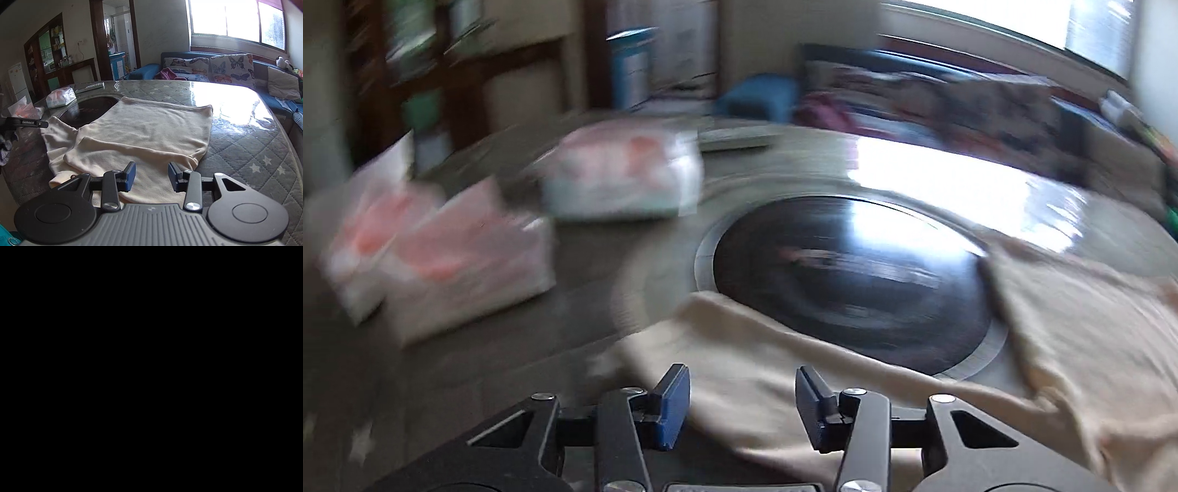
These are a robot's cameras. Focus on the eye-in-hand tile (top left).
Question: Quick one: depth of the cream shirt at (144,132)?
Answer: 28 cm.

Question: Which one's nearer, point (132,27) or point (100,145)?
Answer: Point (100,145).

Question: Distance of point (123,105) from the lens?
Answer: 40 cm.

Question: is point (193,17) further away than 400 cm from cam
Answer: No.

Question: Is point (201,69) more in the foreground than point (117,20)?
Answer: Yes.

Question: Range to point (100,67)?
Answer: 226 cm.

Question: Give me the direct distance from point (100,145) to the cream shirt at (144,132).
Answer: 9 cm.

Question: Can you measure point (123,105) to point (201,69)?
Answer: 151 cm.

